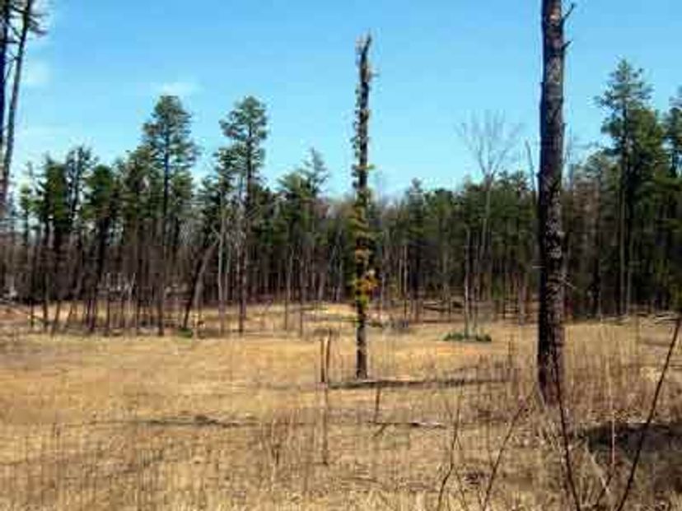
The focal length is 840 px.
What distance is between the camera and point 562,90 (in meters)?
9.66

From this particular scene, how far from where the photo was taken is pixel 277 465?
706 centimetres

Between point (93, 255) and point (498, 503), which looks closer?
point (498, 503)

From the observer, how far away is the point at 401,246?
79562 millimetres

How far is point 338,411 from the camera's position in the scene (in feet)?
39.8

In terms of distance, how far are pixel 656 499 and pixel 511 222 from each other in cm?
6805

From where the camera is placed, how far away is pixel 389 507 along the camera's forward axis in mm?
5691

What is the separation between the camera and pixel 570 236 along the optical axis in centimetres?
5916

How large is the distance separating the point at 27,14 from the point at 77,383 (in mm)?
12708

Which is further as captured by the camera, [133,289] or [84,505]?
[133,289]

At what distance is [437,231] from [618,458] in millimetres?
71466

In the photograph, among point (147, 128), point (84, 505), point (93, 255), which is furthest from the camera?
point (93, 255)

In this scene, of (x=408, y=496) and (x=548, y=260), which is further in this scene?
(x=548, y=260)

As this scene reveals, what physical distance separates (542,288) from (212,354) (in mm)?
27495

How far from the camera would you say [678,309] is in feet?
7.28

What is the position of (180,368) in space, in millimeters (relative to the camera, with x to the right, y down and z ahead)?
(-5521, 3889, 28875)

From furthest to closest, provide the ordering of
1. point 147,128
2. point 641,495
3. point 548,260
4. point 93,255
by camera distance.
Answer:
point 93,255 → point 147,128 → point 548,260 → point 641,495

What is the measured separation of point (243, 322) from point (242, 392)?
40791 mm

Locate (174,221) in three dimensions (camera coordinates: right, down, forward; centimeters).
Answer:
(-1406, -285, 7062)

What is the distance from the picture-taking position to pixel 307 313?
6906 centimetres

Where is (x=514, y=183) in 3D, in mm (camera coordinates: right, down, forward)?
(14653, -6056, 70812)

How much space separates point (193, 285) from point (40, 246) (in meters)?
17.4

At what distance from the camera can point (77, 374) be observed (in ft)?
83.9
